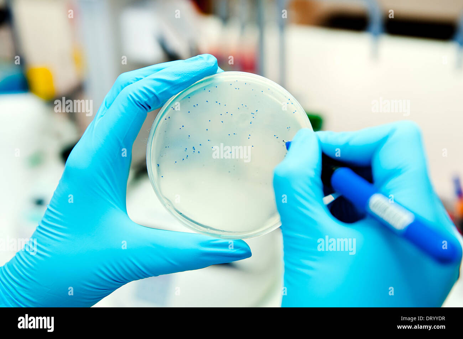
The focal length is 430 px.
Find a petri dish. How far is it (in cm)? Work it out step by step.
Pixel: (222, 153)
Endpoints: (196, 231), (249, 73)
Span in pixels = sqrt((249 - 196)^2 + (231 - 73)^2) = 167 px
Real span ≈ 10.0 cm
Distance from the camera = focal length * real span / span in pixels = 430 * 10.0 / 167 = 25.7 cm
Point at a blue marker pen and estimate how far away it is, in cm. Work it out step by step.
Pixel: (393, 215)
Endpoints: (286, 143), (457, 259)
Span in pixels = sqrt((457 - 286)^2 + (259 - 143)^2) = 207 px
Real span ≈ 9.8 cm
Distance from the camera = focal length * real span / span in pixels = 430 * 9.8 / 207 = 20.4 cm
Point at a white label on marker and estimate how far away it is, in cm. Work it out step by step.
Pixel: (390, 212)
Endpoints: (369, 198), (409, 224)
Span in pixels = sqrt((409 - 369)^2 + (224 - 198)^2) = 48 px
Real span ≈ 2.3 cm
Distance from the camera = focal length * real span / span in pixels = 430 * 2.3 / 48 = 20.6 cm
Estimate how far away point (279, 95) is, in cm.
25.2
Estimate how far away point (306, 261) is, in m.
0.244
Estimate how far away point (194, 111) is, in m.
0.254
